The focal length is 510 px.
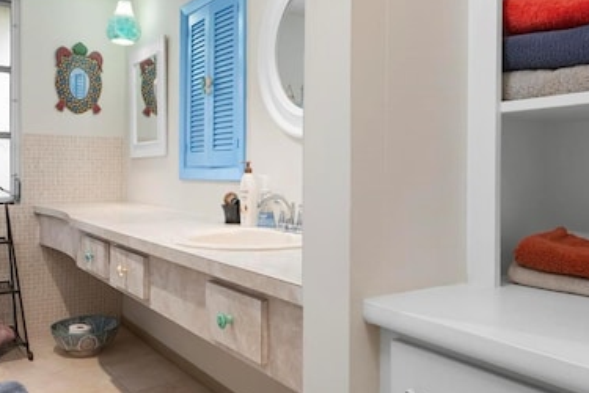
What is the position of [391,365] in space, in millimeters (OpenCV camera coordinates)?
(157, 275, 872)

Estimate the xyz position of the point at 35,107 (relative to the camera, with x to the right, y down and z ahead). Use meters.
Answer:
(-1.73, -0.59, 3.25)

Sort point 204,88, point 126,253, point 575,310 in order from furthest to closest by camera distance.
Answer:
point 204,88, point 126,253, point 575,310

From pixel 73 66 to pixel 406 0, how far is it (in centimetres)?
305

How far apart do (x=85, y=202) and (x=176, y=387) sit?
152cm

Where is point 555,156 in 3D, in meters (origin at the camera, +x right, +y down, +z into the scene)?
(0.57, -0.09, 1.17)

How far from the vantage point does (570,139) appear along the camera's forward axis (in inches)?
45.0

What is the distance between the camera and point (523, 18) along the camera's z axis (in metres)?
0.98

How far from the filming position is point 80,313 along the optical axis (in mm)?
3492

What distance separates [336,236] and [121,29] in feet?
8.43

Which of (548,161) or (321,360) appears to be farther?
(548,161)

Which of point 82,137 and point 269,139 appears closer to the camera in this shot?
point 269,139

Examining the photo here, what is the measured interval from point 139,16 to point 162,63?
0.62m

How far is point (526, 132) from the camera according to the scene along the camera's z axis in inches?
44.3

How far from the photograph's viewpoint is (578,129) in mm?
1131

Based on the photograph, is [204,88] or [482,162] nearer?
[482,162]

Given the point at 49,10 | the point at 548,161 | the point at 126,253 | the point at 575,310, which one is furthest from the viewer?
the point at 49,10

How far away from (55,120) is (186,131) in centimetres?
118

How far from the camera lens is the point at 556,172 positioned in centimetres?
117

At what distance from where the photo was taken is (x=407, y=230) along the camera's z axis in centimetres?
93

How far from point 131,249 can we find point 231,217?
50cm

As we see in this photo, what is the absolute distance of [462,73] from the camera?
103cm

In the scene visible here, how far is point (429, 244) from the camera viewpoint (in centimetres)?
97
